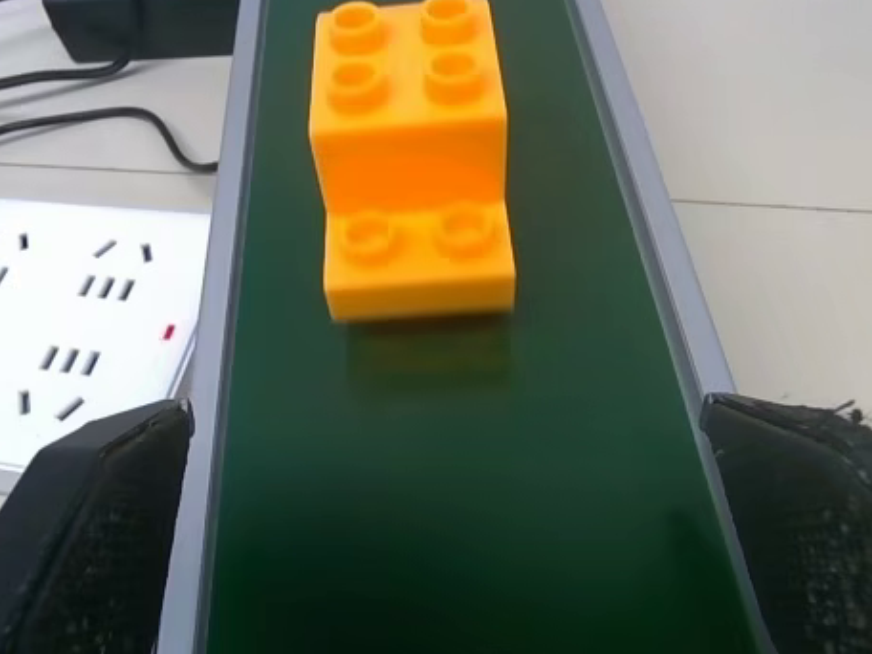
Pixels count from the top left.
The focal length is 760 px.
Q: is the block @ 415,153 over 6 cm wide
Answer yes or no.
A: No.
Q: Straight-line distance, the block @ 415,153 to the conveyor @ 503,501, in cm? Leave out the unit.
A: 6
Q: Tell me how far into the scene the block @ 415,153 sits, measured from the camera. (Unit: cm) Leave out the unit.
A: 13
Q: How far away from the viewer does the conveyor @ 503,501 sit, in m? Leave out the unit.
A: 0.12
